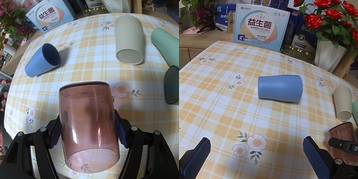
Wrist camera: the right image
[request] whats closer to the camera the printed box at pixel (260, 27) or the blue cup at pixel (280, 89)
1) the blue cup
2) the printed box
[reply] 1
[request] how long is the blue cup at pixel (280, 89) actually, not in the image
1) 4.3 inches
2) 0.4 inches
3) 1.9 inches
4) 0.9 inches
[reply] 1
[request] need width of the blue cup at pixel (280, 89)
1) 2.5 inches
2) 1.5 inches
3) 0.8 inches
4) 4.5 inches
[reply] 1
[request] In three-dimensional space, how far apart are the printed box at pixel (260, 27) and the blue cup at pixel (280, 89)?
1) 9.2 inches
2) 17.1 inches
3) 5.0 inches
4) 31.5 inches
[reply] 2
